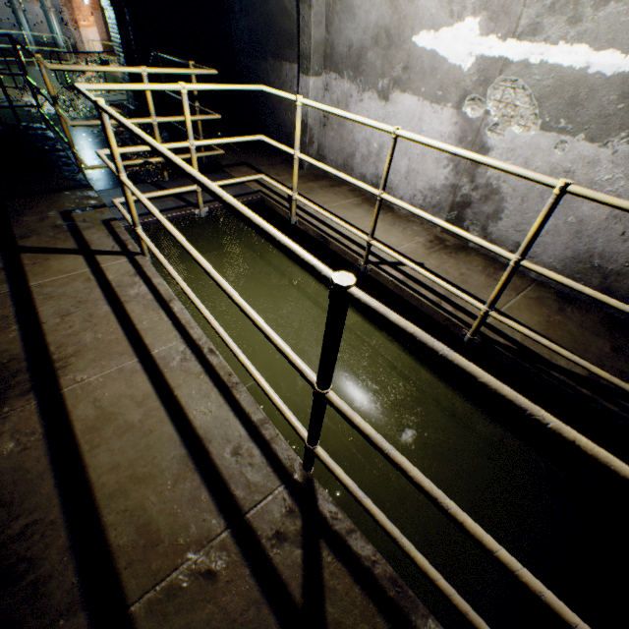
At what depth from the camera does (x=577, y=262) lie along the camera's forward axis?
3.06 m

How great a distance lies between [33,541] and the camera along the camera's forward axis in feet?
4.48

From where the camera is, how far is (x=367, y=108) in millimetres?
4156

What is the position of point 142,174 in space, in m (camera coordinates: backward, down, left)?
(-7.02, -3.12, 3.85)

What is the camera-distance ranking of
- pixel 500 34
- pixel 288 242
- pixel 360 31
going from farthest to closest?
pixel 360 31 > pixel 500 34 > pixel 288 242

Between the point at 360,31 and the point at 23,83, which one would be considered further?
the point at 23,83

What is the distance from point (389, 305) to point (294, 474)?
7.71 feet

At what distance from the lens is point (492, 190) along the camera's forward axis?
11.1ft

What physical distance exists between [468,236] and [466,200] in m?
1.61

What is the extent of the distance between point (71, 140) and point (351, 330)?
438cm

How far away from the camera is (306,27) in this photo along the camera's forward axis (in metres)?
4.10

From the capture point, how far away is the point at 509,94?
2943 millimetres

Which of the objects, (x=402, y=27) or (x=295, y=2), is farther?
(x=295, y=2)

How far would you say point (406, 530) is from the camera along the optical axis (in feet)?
7.86

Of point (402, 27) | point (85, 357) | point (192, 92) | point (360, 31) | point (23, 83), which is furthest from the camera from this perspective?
point (23, 83)

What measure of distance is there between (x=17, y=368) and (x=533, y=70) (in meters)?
4.58

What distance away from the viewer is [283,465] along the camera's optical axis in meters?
1.70

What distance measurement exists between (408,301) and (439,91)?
2342mm

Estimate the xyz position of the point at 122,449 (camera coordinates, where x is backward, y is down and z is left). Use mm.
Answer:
(-1682, 723, 1027)

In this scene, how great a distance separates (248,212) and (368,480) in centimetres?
241

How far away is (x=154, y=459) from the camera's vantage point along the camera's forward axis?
1660mm

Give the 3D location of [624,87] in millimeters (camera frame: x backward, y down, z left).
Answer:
(-2389, -1721, -2355)

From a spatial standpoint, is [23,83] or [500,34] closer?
[500,34]
